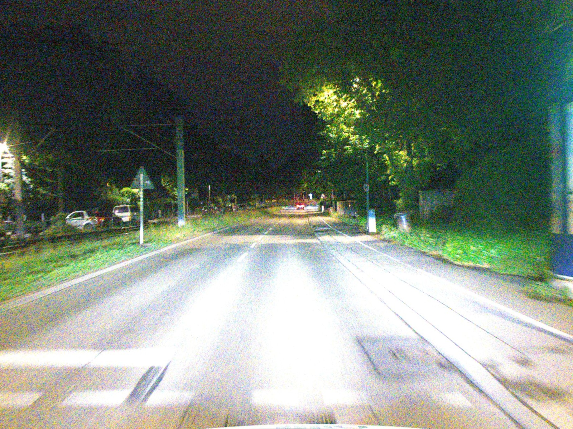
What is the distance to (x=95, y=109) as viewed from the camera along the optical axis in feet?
120

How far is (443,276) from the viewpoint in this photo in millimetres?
11475

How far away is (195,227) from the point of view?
32155 mm

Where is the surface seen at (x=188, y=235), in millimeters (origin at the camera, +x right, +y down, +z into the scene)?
(-4812, 966, 28439)

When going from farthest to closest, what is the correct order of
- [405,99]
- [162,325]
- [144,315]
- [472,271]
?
[405,99] → [472,271] → [144,315] → [162,325]

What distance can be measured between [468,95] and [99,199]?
5164 cm

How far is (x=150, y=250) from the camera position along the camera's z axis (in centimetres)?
1882

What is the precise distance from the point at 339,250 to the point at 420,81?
8849mm

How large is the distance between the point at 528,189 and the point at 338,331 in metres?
6.93

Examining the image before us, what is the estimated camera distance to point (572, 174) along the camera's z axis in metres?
8.31

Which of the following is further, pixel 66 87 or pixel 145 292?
pixel 66 87

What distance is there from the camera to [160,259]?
16.9 metres

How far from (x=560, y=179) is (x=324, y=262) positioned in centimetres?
818

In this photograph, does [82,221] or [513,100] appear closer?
[513,100]

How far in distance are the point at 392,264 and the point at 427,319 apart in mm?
6557

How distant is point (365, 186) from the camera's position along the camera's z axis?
105ft

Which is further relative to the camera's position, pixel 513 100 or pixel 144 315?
pixel 513 100

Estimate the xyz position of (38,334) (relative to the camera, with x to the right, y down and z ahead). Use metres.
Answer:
(-2.95, 1.36, 6.91)

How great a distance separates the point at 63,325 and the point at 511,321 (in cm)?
565

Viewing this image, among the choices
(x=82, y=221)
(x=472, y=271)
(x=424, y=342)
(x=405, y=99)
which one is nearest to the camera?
(x=424, y=342)

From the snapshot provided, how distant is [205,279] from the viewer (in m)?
12.4

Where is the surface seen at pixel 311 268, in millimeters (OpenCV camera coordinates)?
(630, 1286, 14443)

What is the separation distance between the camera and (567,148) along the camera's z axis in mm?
8384
